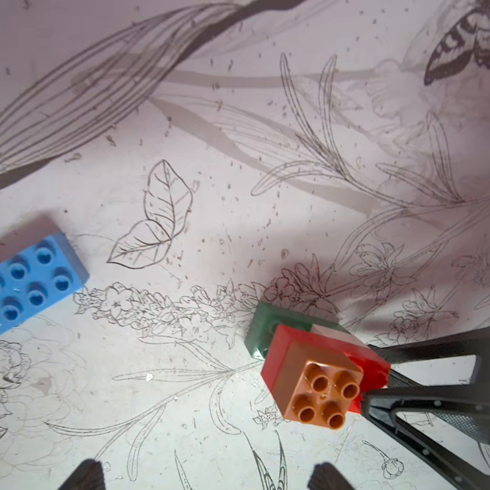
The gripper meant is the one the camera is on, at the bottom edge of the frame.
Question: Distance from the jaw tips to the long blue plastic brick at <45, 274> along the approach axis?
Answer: About 106 mm along the axis.

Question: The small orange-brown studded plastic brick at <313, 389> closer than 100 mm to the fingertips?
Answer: Yes

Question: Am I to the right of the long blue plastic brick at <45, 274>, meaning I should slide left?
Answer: Yes

